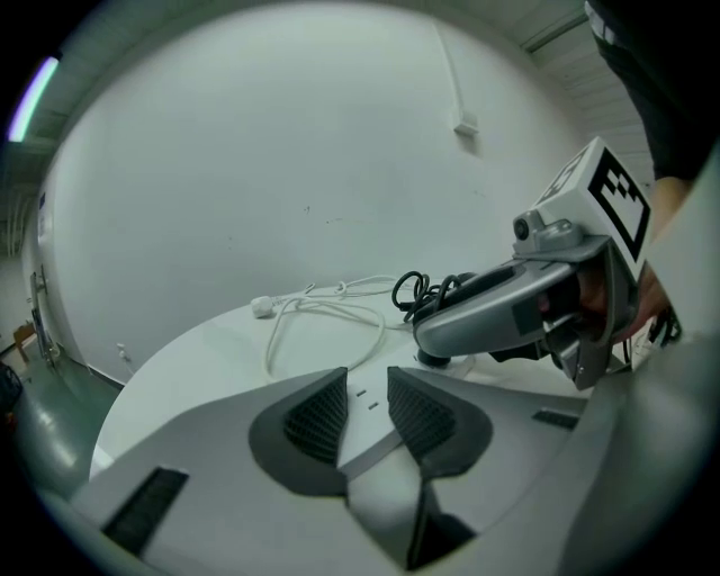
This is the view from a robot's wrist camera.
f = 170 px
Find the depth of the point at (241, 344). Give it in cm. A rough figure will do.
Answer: approximately 19 centimeters
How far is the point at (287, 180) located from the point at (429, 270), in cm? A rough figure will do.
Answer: approximately 52 centimeters
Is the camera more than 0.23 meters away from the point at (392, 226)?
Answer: yep
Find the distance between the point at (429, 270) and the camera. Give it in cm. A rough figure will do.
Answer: approximately 55 centimeters
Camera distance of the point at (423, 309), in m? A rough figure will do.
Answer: approximately 0.13 meters
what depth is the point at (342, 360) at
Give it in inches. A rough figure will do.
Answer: approximately 7 inches
